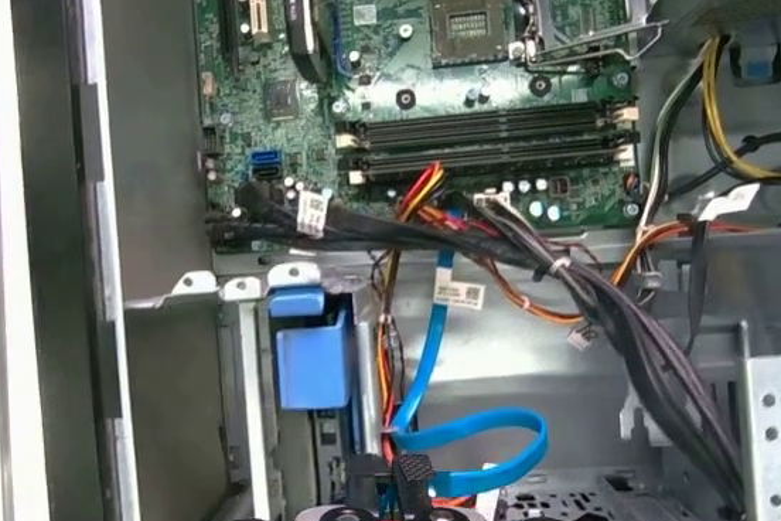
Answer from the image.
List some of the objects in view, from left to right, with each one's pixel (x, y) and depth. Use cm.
- silver perforated metal bracket: [193, 285]; 18.7 cm
- blue plastic latch: [286, 302]; 18.0 cm
- blue plastic latch: [314, 365]; 18.5 cm
- yellow cable: [391, 272]; 27.4 cm
- blue flat cable: [461, 483]; 16.5 cm
- blue plastic latch: [760, 70]; 30.9 cm

